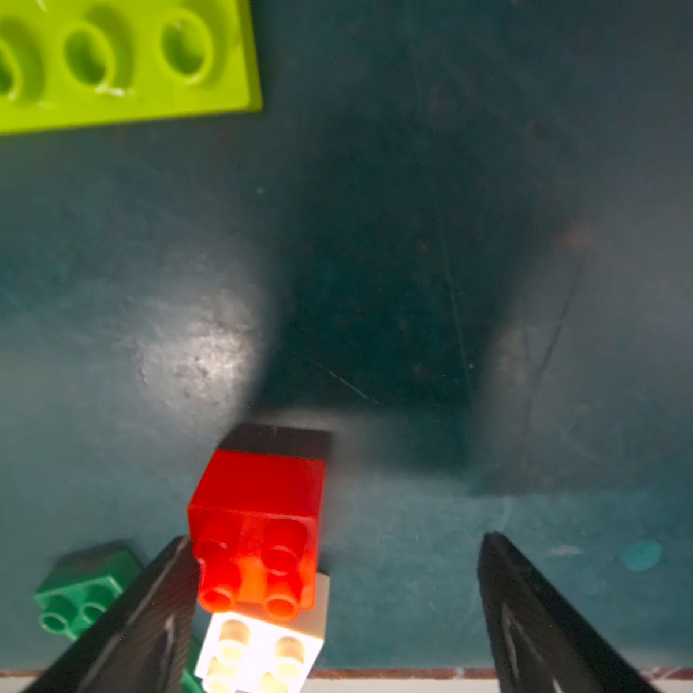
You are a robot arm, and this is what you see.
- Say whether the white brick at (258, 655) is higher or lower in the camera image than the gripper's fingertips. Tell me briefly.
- In the camera image, the white brick at (258, 655) appears lower than the gripper's fingertips.
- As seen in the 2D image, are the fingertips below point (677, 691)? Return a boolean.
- False.
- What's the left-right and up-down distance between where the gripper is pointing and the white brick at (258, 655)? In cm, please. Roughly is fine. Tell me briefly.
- Slide 2 cm left and 4 cm down.
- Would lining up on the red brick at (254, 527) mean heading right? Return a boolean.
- False
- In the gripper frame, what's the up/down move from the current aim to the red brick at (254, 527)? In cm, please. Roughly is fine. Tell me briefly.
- Jog 1 cm up.
